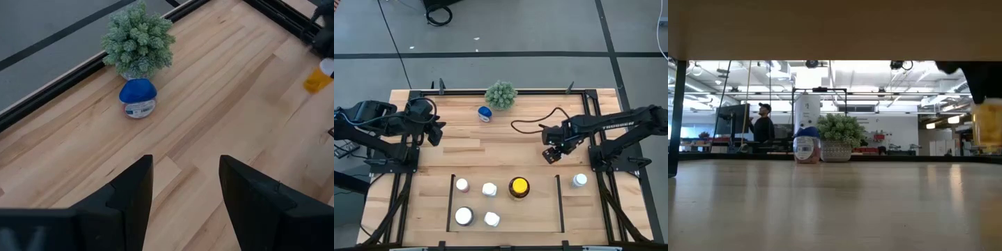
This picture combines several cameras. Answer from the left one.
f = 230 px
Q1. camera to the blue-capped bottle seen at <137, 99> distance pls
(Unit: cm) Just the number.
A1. 41.0

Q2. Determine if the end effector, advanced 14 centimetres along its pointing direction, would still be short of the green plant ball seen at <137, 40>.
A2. Yes

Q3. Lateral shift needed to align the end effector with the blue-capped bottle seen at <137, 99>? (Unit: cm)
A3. left 6.7

